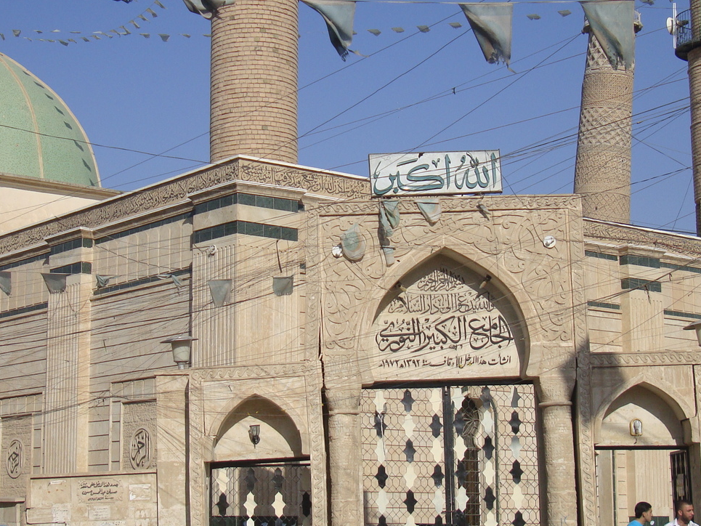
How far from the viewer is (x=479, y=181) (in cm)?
1714

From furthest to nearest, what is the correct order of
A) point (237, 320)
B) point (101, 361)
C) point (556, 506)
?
point (101, 361) > point (237, 320) > point (556, 506)

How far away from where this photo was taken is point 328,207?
16.4m

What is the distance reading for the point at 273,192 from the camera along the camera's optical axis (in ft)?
74.8

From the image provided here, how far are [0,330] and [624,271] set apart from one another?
14.7 m

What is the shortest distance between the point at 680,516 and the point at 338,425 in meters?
4.88

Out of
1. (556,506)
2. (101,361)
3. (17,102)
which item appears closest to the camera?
(556,506)

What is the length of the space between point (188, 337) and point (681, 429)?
955 cm

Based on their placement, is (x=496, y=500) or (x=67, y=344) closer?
(x=496, y=500)

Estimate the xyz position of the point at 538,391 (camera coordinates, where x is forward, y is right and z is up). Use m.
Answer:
(16.26, 2.42, -1.65)

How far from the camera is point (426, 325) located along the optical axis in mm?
16595

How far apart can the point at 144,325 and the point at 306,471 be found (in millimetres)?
8219

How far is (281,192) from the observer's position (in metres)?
22.9

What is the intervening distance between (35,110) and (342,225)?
25.1m

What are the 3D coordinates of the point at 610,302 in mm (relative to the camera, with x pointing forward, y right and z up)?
(29799, 6121, -931)

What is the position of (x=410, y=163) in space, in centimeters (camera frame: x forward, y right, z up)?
(1716, 81, 136)

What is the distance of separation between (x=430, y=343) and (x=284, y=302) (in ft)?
20.6

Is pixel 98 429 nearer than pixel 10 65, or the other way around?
pixel 98 429

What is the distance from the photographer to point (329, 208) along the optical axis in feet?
54.0

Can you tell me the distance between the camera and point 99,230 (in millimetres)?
26111

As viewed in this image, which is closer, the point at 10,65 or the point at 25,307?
the point at 25,307

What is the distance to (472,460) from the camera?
923 inches

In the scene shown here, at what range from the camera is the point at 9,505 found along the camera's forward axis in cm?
1608
